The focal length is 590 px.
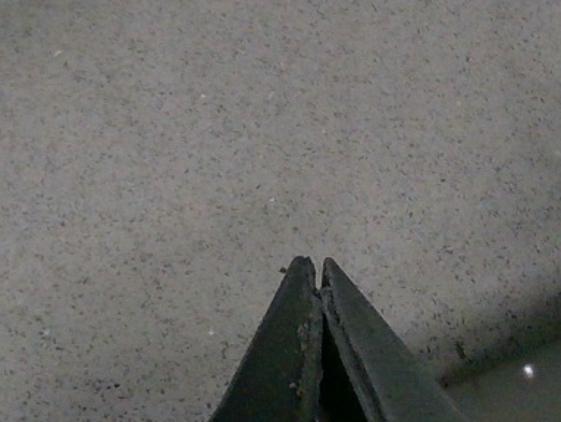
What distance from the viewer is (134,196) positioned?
0.349 metres

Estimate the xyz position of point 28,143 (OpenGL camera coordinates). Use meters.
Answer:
(-0.161, 0.043, -0.365)

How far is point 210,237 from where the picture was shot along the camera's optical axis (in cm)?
33.8

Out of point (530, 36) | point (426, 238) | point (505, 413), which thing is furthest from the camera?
point (530, 36)

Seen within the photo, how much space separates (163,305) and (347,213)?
0.116 metres

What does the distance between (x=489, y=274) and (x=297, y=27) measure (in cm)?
20.2

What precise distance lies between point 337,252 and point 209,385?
0.099 m

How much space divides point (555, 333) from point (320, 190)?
0.474 ft

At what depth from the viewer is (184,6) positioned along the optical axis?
40.6 centimetres

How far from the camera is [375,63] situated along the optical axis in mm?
383

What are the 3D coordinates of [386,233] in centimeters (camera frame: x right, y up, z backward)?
(6.0, -1.2, -33.7)

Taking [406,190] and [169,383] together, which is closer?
[169,383]

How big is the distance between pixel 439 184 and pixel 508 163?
0.044 m

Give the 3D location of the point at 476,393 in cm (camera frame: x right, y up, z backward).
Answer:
(9.6, -8.9, -29.9)

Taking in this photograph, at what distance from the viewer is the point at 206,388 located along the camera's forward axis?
0.305 m

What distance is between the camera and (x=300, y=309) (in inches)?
3.31

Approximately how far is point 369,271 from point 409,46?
0.520ft

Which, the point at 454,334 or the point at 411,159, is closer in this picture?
the point at 454,334

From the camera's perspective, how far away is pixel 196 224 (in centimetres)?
34.1

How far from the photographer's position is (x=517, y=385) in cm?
30.0

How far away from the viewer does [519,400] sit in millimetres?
298

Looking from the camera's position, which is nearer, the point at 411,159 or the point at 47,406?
the point at 47,406

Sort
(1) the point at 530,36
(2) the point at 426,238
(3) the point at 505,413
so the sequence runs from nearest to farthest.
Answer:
1. (3) the point at 505,413
2. (2) the point at 426,238
3. (1) the point at 530,36
